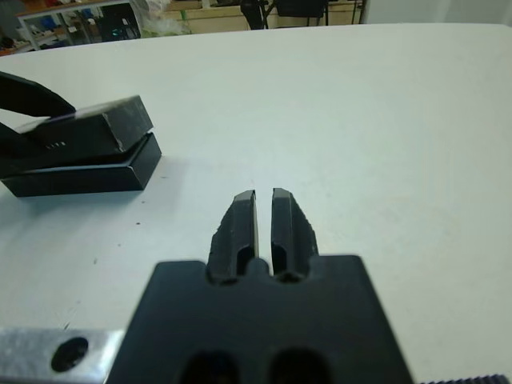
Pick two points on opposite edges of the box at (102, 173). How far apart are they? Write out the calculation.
Real size ≈ 11.7 cm
Edge pixels: (34, 195), (160, 156)
Size in the image = √((160 - 34)² + (195 - 156)²) = 132 px
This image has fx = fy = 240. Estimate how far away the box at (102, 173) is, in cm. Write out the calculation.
Depth = focal length × real size / size in the image = 240 × 11.7 / 132 = 21.3 cm
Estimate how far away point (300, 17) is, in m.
1.85
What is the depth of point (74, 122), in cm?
17.6
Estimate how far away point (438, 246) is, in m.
0.15
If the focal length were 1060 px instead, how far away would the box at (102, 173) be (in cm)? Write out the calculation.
Depth = focal length × real size / size in the image = 1060 × 11.7 / 132 = 94.0 cm
